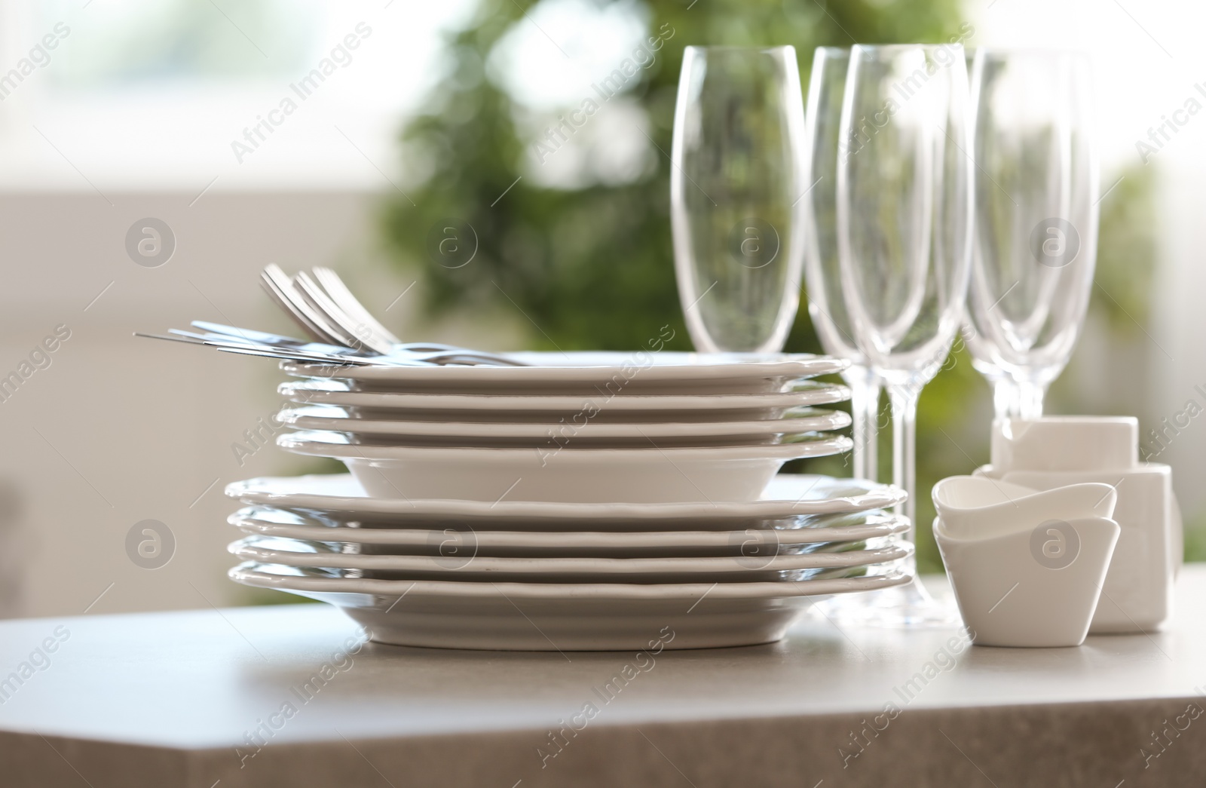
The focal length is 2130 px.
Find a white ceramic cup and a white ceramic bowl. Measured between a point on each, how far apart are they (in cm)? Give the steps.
White ceramic cup: at (1030, 581), depth ≈ 82.4 cm
White ceramic bowl: at (561, 470), depth ≈ 81.7 cm
Difference in the image plane ≈ 18.6 cm
Depth difference = 82.4 − 81.7 = 0.7 cm
Straight-line distance = √(difference in the image plane² + depth difference²) = √(18.6² + 0.7²) = 18.6 cm
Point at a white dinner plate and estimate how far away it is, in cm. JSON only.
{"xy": [564, 516], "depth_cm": 79.1}
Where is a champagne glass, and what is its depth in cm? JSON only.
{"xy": [904, 243], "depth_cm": 94.0}
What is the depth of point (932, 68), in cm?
94.0
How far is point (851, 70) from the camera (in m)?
0.94
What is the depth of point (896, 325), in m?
0.94
